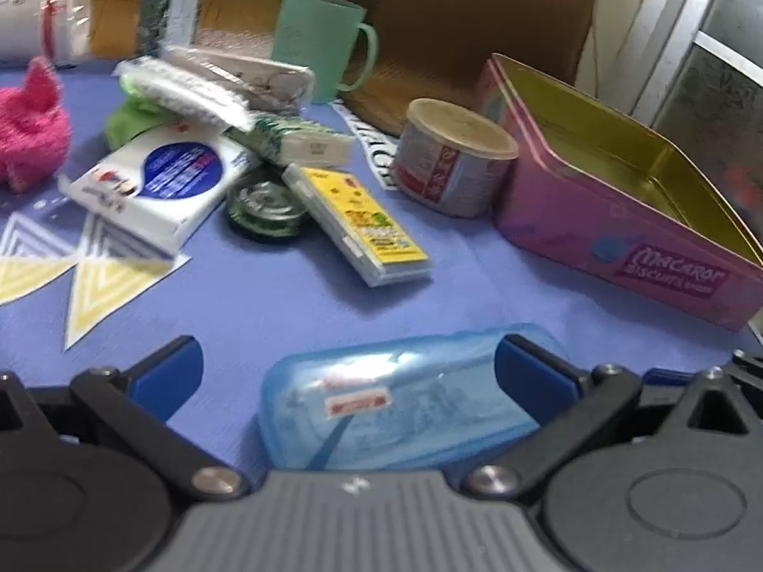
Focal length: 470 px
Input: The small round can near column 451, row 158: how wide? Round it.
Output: In reality, the small round can near column 451, row 158 is 3 in wide.
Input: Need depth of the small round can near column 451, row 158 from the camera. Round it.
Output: Looking through the camera, the small round can near column 451, row 158 is about 12 in away.
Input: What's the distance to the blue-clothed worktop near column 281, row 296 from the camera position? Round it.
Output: Seen from the camera, the blue-clothed worktop near column 281, row 296 lies at a depth of 9 in.
